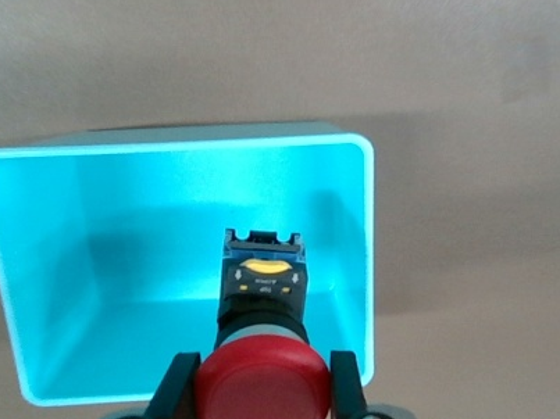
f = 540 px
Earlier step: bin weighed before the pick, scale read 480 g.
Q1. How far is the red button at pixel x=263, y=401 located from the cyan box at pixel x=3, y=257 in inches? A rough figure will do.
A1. 5 inches.

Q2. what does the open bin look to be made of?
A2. It looks like plastic.

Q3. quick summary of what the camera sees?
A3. A gripper is holding a part with a round red cap and a black body over an open cyan bin on a plain brownish surface.

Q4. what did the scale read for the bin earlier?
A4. 480 g

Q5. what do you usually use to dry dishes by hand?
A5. a dish towel

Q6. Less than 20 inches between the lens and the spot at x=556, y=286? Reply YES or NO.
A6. YES.

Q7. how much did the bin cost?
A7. can't tell from the photo

